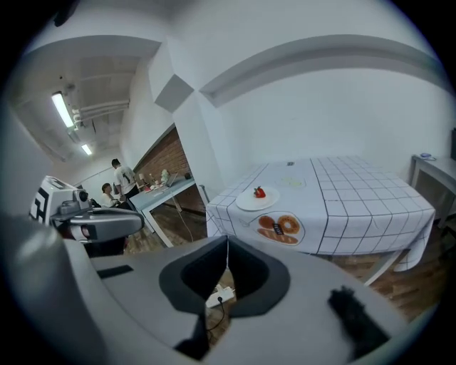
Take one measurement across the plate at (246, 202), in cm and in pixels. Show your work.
True span ≈ 14.9 cm
Edge pixels: (236, 200), (278, 197)
Span in pixels = √((278 − 236)² + (200 − 197)²) = 42 px
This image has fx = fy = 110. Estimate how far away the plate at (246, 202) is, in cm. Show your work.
Depth = focal length × true span ÷ span in pixels = 110 × 14.9 ÷ 42 = 39.0 cm
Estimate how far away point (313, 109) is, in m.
0.447
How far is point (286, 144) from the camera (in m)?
0.627
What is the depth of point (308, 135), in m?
0.527
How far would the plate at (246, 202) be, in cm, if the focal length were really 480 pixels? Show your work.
Depth = focal length × true span ÷ span in pixels = 480 × 14.9 ÷ 42 = 170.3 cm
